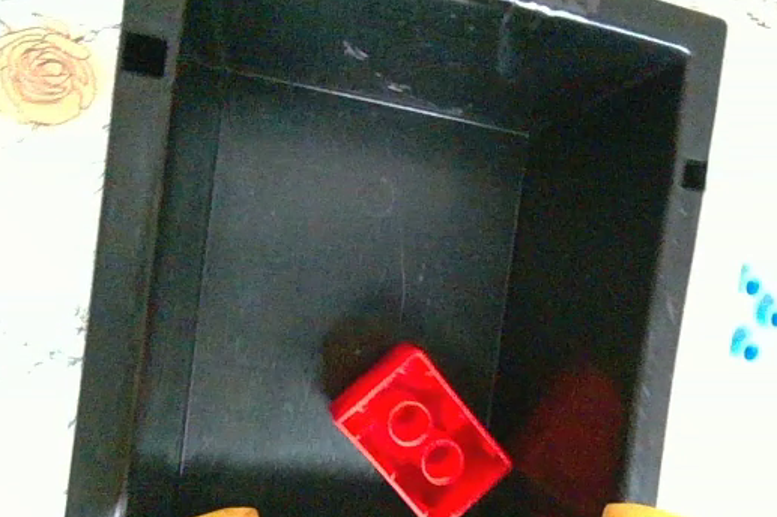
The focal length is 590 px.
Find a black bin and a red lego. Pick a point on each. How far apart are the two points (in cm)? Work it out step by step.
Black bin: at (435, 152), depth ≈ 18.9 cm
Red lego: at (402, 414), depth ≈ 17.5 cm
Offset in the image plane ≈ 8.3 cm
Depth offset = 18.9 - 17.5 = 1.4 cm
Distance = √(offset in the image plane² + depth offset²) = √(8.3² + 1.4²) = 8.4 cm
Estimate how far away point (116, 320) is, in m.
0.10
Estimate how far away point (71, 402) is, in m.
0.17
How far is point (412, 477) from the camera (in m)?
0.18
